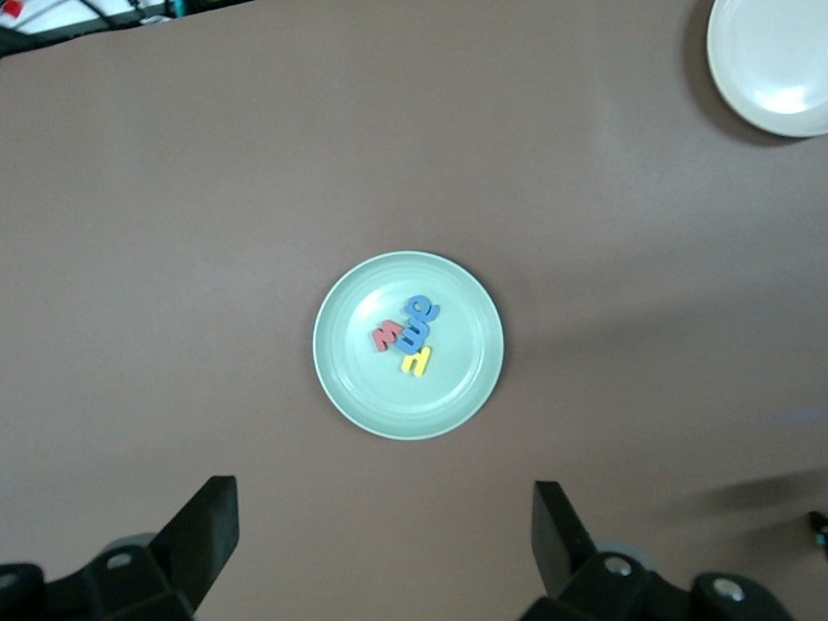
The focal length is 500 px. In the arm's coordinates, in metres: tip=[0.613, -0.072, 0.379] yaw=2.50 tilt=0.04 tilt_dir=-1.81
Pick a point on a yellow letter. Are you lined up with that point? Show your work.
Yellow letter: pixel (415, 359)
Spot straight below the gripper: (415, 356)
Gap right in the picture: about 0.001 m
Gap up in the picture: about -0.003 m
Picture right, in the arm's axes = (cos(yaw), sin(yaw)) = (cos(2.50), sin(2.50)) = (-0.801, 0.598)
Picture up, in the arm's axes = (-sin(yaw), cos(yaw)) = (-0.598, -0.801)
Move = gap right * picture right + gap up * picture up = 0.001 * (-0.801, 0.598) + (-0.003) * (-0.598, -0.801) = (0.001, 0.003) m
New position = tip + move = (0.613, -0.072) + (0.001, 0.003) = (0.614, -0.069) m
Length of the move = sqrt(0.001^2 + 0.003^2) = 0.003 m
Lined up (within 0.02 m)? 0.003 < 0.02, so yes
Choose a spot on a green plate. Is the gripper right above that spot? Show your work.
Green plate: pixel (340, 381)
Spot straight below the gripper: (415, 356)
Gap right in the picture: about -0.081 m
Gap up in the picture: about -0.025 m
Picture right, in the arm's axes = (cos(yaw), sin(yaw)) = (cos(2.50), sin(2.50)) = (-0.801, 0.598)
Picture up, in the arm's axes = (-sin(yaw), cos(yaw)) = (-0.598, -0.801)
Move = gap right * picture right + gap up * picture up = -0.081 * (-0.801, 0.598) + (-0.025) * (-0.598, -0.801) = (0.080, -0.028) m
New position = tip + move = (0.613, -0.072) + (0.080, -0.028) = (0.693, -0.100) m
Length of the move = sqrt(0.080^2 + (-0.028)^2) = 0.085 m
Lined up (within 0.02 m)? 0.085 >= 0.02, so no
